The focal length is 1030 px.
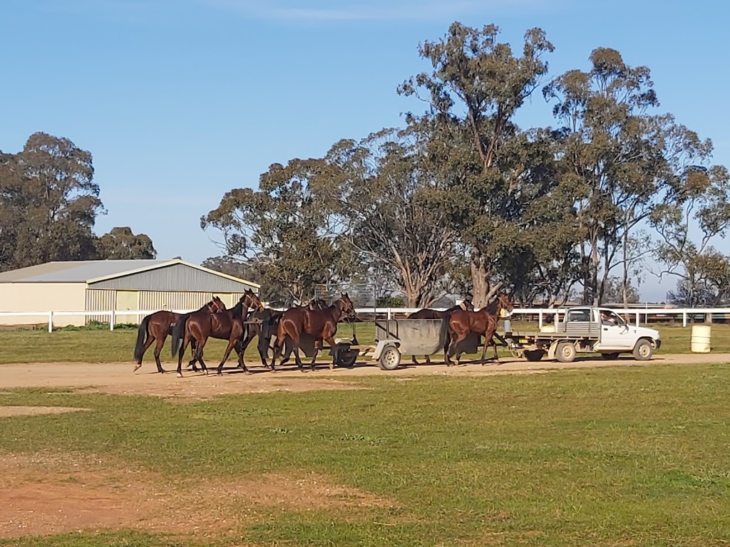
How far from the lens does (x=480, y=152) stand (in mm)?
62781

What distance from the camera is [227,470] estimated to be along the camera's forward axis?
11.2 meters

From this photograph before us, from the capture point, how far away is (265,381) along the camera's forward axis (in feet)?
73.7

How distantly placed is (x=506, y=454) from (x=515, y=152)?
50.3 meters

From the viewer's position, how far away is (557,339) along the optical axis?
96.9 feet

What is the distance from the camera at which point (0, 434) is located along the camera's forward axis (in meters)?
13.8

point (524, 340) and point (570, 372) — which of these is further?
point (524, 340)

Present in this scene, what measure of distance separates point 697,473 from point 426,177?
181 ft

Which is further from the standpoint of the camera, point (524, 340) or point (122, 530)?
point (524, 340)

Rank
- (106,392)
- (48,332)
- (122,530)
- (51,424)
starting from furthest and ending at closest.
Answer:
1. (48,332)
2. (106,392)
3. (51,424)
4. (122,530)

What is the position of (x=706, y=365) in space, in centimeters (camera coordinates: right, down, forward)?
(901, 241, 2723)

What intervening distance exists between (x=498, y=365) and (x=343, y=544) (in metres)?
20.6

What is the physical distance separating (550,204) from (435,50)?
38.9 feet

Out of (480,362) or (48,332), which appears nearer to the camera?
(480,362)

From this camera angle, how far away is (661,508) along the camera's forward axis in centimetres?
914

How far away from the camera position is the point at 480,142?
62.9m

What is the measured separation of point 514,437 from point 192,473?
459cm

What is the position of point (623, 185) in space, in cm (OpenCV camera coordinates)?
(1659, -565, 6631)

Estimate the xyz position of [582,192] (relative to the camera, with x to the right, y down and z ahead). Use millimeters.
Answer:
(13098, -4882, 62344)

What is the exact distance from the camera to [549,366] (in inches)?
1088

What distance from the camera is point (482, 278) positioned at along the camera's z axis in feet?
206

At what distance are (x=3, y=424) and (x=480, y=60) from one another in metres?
51.9

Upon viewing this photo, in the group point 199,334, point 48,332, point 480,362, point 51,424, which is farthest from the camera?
point 48,332
